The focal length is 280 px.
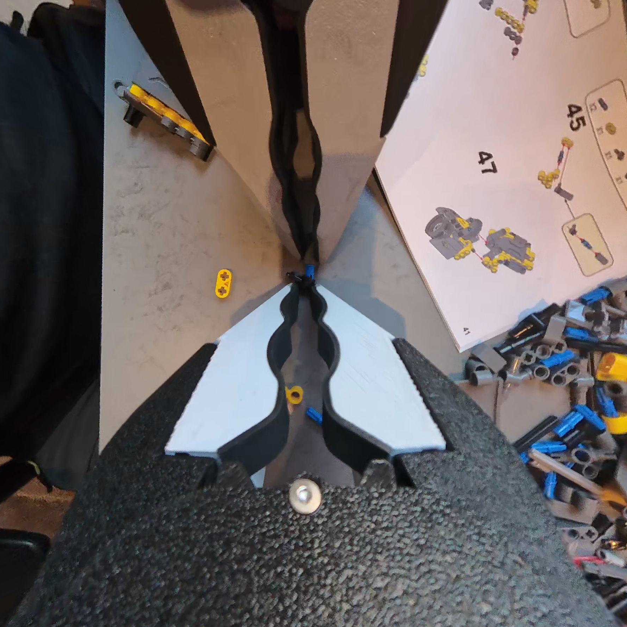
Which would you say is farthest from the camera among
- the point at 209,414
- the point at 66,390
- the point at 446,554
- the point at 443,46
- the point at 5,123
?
the point at 66,390

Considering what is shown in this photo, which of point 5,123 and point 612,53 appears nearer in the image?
point 612,53

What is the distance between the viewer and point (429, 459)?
0.062 metres

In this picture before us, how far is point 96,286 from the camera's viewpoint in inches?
8.34

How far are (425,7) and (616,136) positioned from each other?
0.139m

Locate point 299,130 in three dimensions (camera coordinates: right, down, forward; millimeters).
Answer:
(-8, -97, 150)

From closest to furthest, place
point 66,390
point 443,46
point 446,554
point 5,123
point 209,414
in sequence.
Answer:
point 446,554 → point 209,414 → point 443,46 → point 5,123 → point 66,390

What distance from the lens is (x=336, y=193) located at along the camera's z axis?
11.1 centimetres

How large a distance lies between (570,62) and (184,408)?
21.9cm

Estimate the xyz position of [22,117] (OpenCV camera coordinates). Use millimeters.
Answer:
(-172, -116, 164)

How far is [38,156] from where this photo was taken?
168 mm

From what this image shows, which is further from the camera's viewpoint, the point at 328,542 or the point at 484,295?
the point at 484,295

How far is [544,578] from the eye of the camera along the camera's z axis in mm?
46

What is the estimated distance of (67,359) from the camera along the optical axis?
209 mm

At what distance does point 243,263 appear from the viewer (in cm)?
15.5

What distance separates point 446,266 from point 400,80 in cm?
9.1

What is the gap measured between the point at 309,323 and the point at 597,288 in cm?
14.8

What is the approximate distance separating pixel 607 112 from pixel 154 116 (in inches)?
8.85

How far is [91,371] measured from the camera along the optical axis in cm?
23.9

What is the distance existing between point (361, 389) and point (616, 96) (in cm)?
19.3

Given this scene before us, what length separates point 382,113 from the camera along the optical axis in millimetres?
91

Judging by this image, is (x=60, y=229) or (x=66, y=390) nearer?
(x=60, y=229)

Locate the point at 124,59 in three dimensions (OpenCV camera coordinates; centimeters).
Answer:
(-10.2, -13.7, 15.0)
